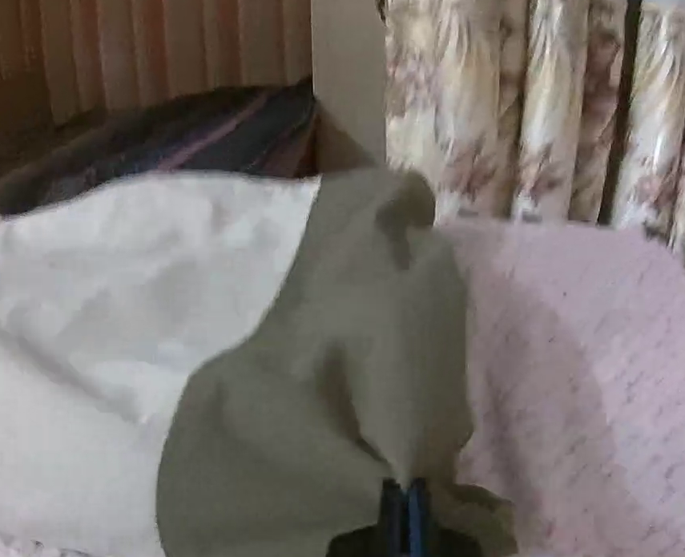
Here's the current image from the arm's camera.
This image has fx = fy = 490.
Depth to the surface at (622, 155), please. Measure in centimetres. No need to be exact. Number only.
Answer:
43
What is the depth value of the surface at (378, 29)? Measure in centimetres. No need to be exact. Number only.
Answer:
225
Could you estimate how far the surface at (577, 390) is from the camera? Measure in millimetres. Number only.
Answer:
239
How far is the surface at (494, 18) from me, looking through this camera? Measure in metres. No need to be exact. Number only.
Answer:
0.36
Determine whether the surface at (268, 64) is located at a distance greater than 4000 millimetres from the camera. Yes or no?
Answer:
No.
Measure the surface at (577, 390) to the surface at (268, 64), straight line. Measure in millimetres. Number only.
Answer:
3143
